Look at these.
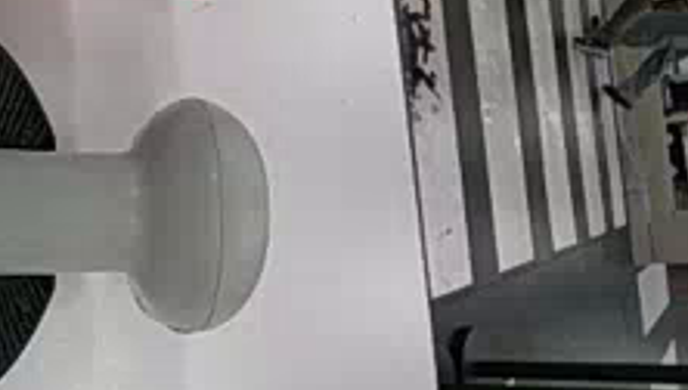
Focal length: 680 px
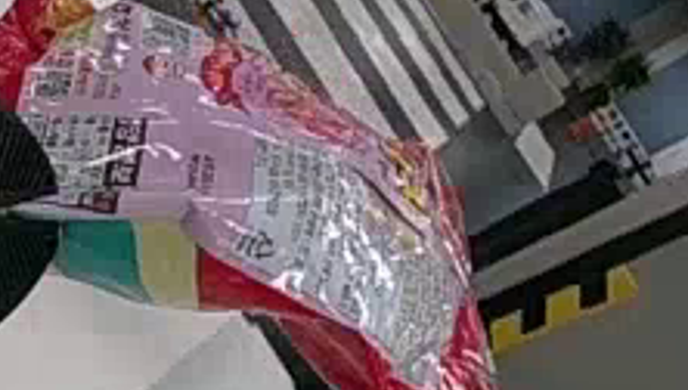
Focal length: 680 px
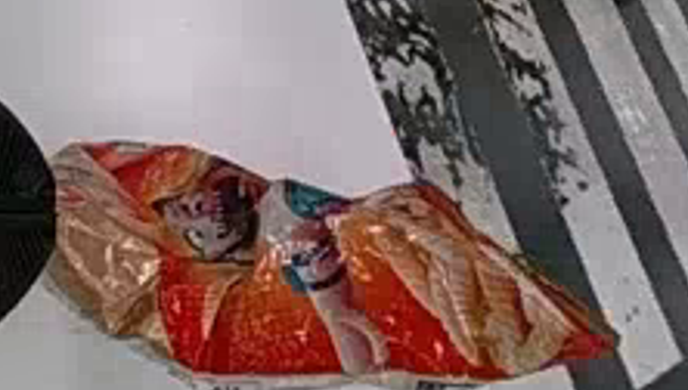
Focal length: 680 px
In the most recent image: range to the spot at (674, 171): 10.2 feet
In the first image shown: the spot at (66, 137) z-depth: 0.8 feet
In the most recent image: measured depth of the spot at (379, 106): 1.8 feet
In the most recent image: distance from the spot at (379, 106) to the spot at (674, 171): 9.5 feet
